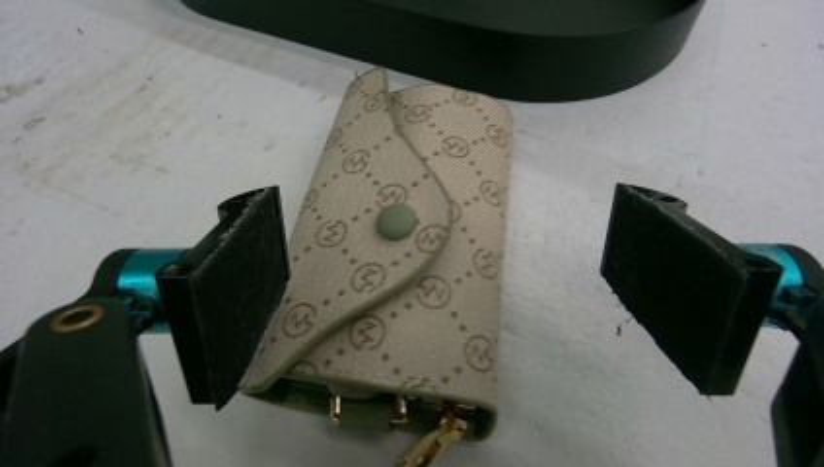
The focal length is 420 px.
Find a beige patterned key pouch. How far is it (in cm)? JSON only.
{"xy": [376, 355], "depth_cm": 9.7}
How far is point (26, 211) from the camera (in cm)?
15.5
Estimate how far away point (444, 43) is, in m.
0.17
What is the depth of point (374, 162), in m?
0.12
